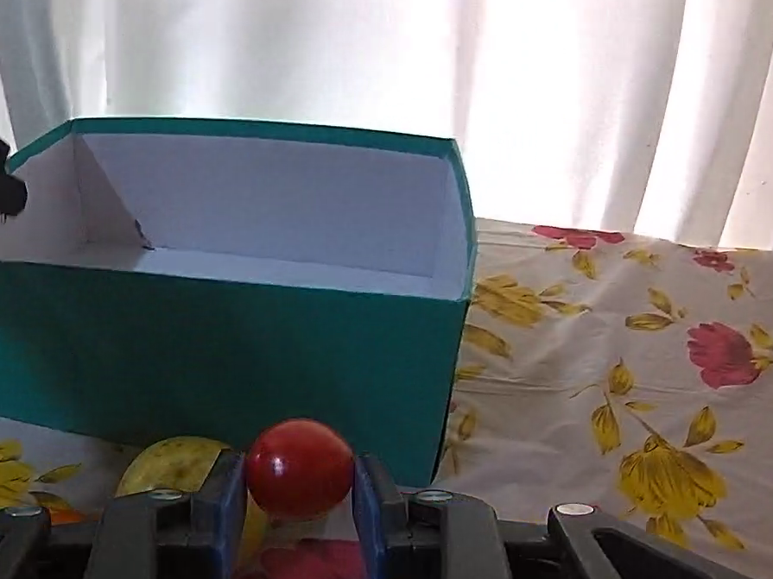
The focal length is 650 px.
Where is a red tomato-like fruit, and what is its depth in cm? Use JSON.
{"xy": [298, 470], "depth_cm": 13.2}
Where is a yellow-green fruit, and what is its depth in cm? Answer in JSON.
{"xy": [179, 462], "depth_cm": 24.3}
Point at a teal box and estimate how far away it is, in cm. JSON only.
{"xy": [346, 233], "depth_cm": 46.0}
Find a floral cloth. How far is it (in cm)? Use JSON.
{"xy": [730, 400], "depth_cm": 35.1}
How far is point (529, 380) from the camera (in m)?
0.372
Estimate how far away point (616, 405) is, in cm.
35.0
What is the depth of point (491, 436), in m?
0.333
